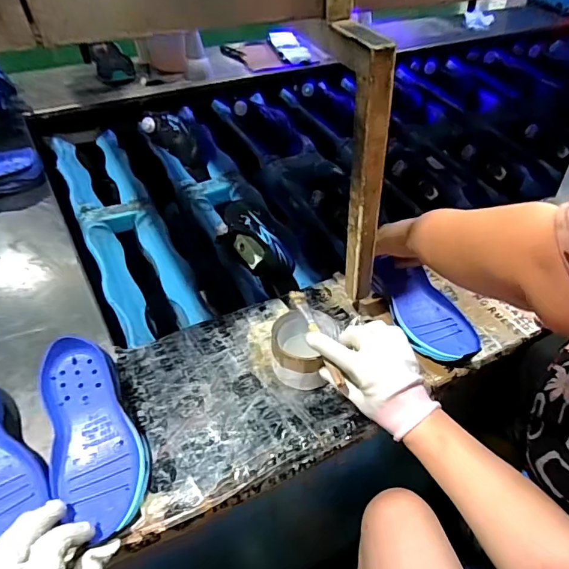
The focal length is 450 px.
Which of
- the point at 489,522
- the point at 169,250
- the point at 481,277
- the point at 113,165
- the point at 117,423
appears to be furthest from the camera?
the point at 113,165

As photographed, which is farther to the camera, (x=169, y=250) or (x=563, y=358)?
(x=169, y=250)

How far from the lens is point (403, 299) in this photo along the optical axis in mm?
601

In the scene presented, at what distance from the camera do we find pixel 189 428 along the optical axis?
1.563 feet

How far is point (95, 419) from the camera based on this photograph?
0.471m

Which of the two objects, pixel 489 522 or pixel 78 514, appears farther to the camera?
pixel 78 514

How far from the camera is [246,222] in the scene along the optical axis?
0.771 meters

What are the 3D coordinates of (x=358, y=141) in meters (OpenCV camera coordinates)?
(0.071, -0.124, 0.436)

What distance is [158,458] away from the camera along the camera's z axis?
45.0 cm

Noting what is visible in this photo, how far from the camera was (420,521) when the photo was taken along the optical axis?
19.70 inches

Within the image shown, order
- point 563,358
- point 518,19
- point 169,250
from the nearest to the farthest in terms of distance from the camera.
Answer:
1. point 563,358
2. point 169,250
3. point 518,19

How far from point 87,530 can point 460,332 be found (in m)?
0.459

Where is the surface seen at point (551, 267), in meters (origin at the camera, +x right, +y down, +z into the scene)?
(0.205, -0.011, 0.328)

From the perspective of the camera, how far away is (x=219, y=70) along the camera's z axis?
114.0 centimetres

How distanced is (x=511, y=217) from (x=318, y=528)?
2.153 ft

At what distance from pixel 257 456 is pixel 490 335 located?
0.339 m

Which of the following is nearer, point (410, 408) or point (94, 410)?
point (410, 408)

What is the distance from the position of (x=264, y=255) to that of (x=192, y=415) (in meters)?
0.304

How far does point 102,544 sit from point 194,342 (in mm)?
251

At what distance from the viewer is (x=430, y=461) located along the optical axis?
393mm

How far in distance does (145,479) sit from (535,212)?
1.402 ft

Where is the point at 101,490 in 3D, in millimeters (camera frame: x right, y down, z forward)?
(-177, 203, 423)

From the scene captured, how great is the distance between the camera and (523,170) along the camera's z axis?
0.878 m
